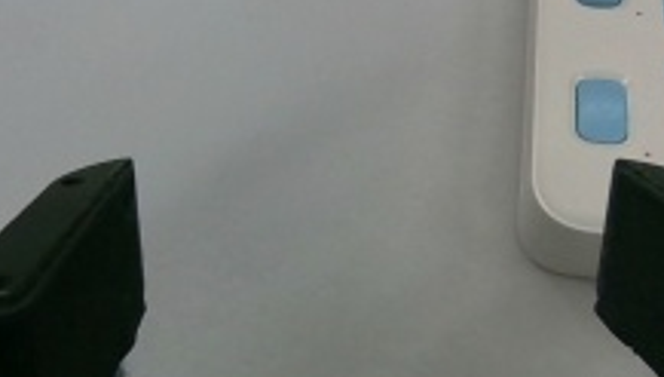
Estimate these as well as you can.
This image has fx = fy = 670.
1. What depth would a depth sensor at the camera report for the surface at (380, 206)? In cm, please. Reply in plain English.
The surface at (380, 206) sits about 18.8 cm away.
2. Depth of the surface at (371, 142) from the viewer? In cm, please. Reply in plain English.
19.8 cm from the camera.
3. How much distance separates the camera from the surface at (4, 75)? In cm, please. Reply in plain English.
It's 22.8 cm away.
4. Of the surface at (84, 84) and the surface at (512, 289), which has the smaller depth? Reply in plain English.
the surface at (512, 289)
